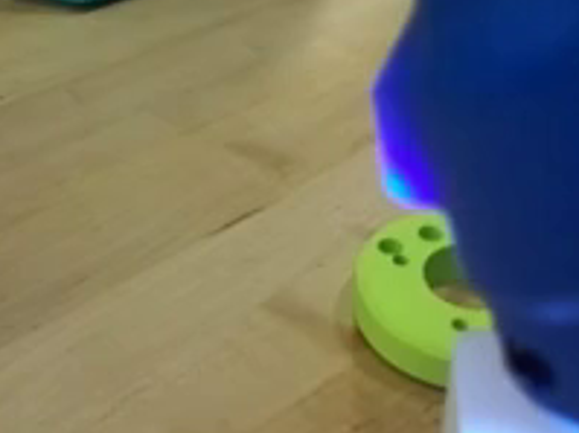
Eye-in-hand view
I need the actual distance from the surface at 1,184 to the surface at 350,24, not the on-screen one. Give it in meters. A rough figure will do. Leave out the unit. 0.22
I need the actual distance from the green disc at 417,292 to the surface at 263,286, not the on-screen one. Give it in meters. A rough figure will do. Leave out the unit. 0.07
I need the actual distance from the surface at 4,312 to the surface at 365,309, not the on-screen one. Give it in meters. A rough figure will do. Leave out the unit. 0.13
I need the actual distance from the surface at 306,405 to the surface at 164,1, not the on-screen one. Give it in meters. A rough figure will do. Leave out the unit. 0.31
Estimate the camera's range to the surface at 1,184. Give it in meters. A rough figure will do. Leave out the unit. 0.47
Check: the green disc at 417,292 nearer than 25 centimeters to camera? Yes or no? no
